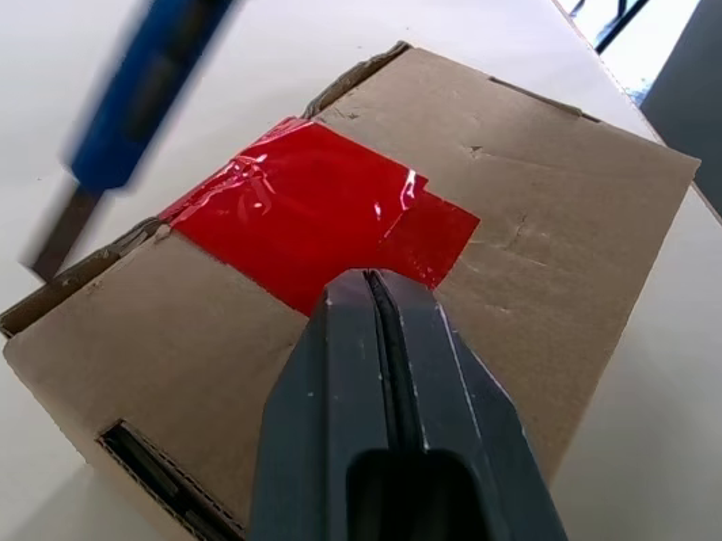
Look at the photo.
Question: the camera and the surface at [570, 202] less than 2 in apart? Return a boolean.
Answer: false

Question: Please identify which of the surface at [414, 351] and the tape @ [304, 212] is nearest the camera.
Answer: the surface at [414, 351]

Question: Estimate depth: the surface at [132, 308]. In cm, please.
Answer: about 9.8 cm

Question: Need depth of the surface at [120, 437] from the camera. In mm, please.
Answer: about 83 mm

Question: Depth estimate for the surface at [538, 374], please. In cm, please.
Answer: about 10.0 cm

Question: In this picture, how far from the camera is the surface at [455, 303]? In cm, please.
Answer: about 10.9 cm

